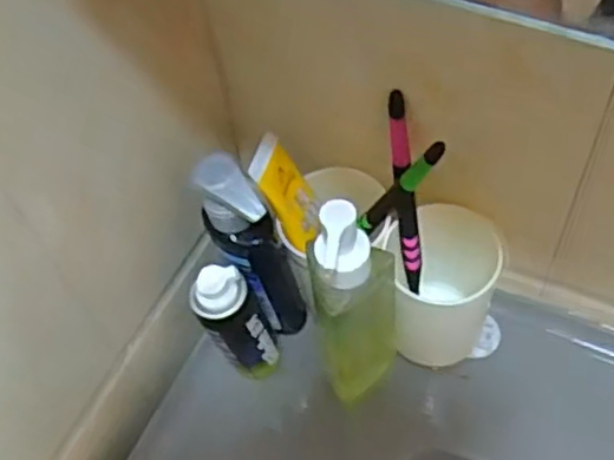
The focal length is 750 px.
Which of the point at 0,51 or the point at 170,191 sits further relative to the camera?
the point at 170,191

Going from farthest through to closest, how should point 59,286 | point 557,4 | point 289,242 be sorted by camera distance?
point 557,4, point 289,242, point 59,286

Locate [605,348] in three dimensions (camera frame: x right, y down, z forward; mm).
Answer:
(194, 77, 477)

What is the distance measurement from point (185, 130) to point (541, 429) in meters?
0.291

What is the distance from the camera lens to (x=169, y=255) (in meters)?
0.472

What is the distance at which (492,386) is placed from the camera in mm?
481

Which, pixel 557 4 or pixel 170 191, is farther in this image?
pixel 557 4

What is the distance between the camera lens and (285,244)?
432 millimetres

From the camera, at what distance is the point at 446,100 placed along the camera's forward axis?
38.3 cm

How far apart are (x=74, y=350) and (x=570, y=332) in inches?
11.92

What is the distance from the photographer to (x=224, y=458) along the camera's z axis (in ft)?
1.589

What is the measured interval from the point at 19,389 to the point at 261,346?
0.134 m

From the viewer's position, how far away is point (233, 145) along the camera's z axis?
0.489 m

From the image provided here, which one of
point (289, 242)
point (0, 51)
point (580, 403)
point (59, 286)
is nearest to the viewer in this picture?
point (0, 51)

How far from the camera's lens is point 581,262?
1.442 feet

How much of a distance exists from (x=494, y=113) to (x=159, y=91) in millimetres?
174

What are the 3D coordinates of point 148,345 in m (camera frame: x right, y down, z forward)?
(-0.098, 0.072, 0.484)

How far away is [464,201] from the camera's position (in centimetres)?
42.9

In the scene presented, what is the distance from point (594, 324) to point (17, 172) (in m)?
0.356

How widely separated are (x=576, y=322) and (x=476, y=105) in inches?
7.24

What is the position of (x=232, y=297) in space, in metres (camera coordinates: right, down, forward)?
(-0.039, 0.036, 0.404)

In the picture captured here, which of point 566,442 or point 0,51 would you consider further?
point 566,442

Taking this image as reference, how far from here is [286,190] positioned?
0.430 metres
